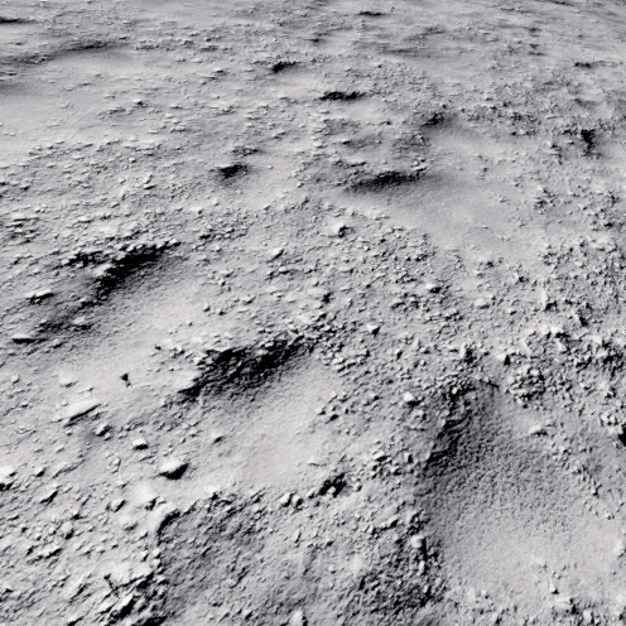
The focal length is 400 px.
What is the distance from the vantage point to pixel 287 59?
574 cm

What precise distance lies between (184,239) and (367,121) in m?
2.82

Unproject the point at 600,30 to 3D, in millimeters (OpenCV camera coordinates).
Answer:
(8205, -7953, 11692)

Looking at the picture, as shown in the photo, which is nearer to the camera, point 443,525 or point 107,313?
point 443,525

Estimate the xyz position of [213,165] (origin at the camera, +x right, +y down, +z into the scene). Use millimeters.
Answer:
(-814, -1211, 3579)

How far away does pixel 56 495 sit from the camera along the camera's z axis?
1.64m

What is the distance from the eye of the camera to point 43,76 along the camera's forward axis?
4440 mm

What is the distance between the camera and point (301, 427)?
1.94m

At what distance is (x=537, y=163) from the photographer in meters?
4.51

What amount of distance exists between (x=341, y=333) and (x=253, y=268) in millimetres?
770

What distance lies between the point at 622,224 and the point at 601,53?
7.73m

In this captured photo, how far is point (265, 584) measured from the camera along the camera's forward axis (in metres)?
1.46

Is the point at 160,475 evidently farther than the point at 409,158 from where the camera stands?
No

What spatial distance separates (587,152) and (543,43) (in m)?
5.29

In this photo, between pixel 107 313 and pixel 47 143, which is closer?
pixel 107 313

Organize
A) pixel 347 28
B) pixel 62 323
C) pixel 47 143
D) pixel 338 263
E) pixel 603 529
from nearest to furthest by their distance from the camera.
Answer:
pixel 603 529
pixel 62 323
pixel 338 263
pixel 47 143
pixel 347 28

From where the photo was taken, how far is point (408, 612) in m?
1.43

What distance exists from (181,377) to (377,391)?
1.02 meters

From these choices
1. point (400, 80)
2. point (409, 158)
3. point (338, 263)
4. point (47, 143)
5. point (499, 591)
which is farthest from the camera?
point (400, 80)

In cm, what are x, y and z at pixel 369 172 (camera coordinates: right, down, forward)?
(53, -128, 383)

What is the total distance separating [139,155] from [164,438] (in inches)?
103

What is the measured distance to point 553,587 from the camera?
1.53 m

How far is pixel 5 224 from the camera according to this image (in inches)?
109
